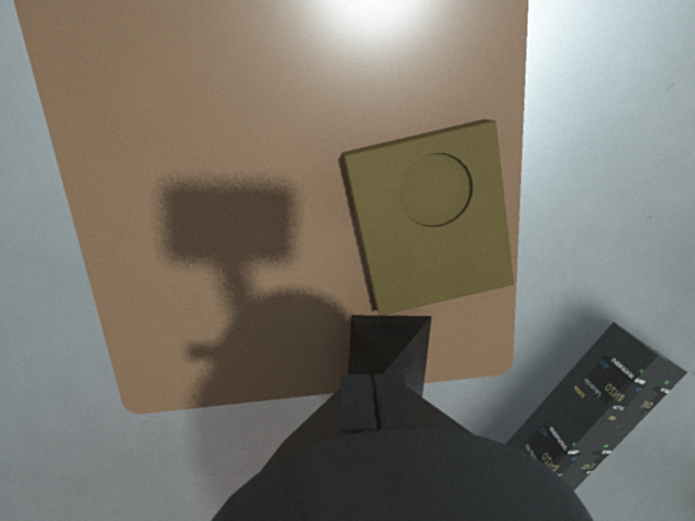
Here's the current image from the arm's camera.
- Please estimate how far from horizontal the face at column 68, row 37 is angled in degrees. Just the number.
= 0
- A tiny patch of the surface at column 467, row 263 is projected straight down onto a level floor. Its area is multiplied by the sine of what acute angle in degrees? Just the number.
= 90
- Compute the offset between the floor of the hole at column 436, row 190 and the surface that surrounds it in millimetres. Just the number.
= 4
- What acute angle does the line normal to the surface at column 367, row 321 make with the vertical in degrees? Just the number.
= 90
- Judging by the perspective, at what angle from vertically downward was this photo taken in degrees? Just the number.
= 20
